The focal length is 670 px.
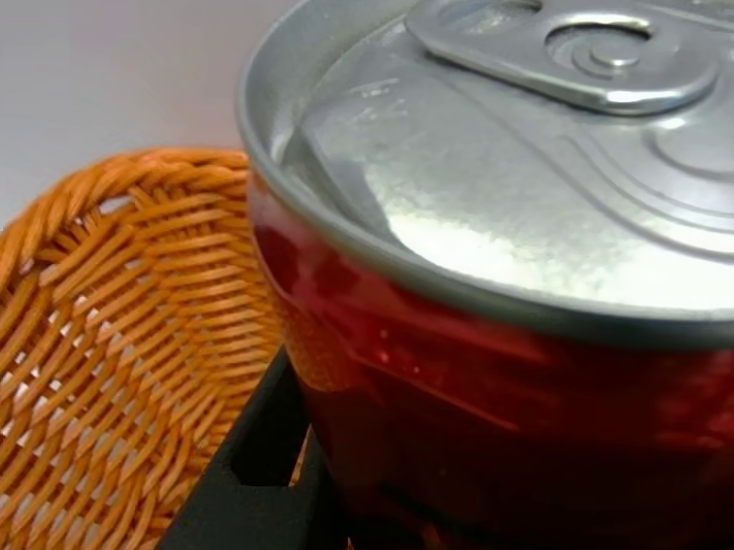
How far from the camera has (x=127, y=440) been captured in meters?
0.205

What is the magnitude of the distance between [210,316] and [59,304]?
4.5cm

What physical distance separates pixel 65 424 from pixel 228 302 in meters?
0.056

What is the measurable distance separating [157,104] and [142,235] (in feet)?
0.137

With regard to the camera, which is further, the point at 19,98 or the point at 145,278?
the point at 19,98

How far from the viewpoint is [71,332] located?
0.629ft

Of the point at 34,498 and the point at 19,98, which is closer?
the point at 34,498

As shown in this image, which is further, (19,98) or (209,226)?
(19,98)

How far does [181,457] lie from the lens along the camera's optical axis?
21.7 centimetres

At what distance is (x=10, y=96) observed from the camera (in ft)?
0.778

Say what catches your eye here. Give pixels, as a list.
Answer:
- red can (591, 397)

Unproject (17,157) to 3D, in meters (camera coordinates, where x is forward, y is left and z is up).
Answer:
(0.260, 0.122, 0.041)

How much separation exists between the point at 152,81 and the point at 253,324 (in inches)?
3.08

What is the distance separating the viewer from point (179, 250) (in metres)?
0.209

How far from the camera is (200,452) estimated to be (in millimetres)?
223

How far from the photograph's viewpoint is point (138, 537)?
0.202 metres

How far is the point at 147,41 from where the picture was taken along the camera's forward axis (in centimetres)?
20.1

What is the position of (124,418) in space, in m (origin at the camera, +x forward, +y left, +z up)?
(0.204, 0.069, -0.042)
